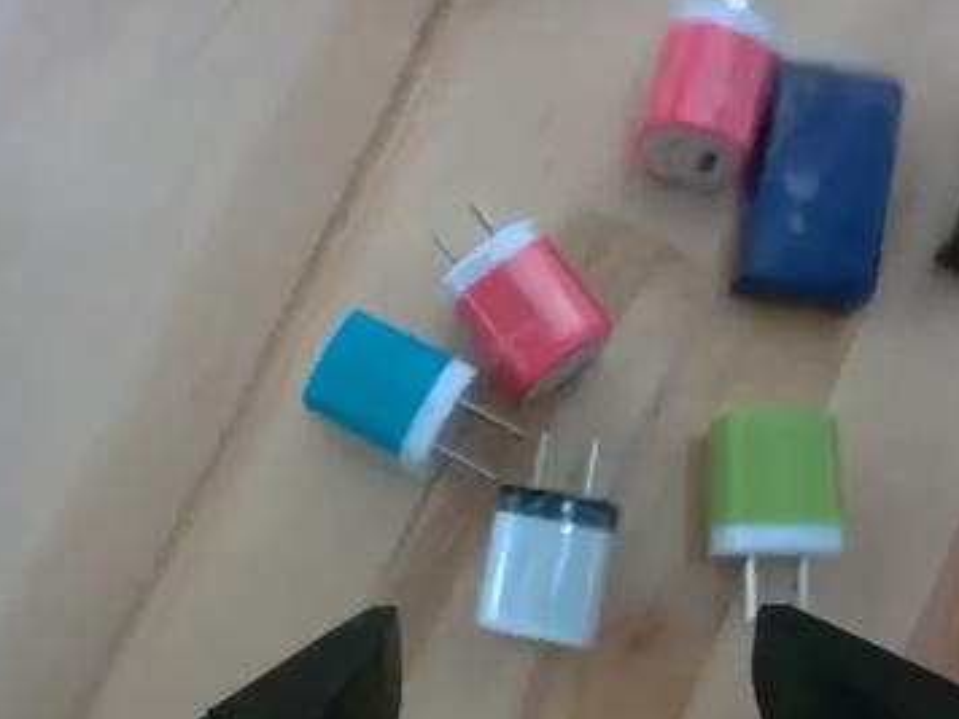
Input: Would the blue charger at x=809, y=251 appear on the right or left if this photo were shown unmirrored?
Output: Right
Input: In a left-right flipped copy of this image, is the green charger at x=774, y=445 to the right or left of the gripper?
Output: Left
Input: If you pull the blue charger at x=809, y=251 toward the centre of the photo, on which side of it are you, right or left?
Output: Left
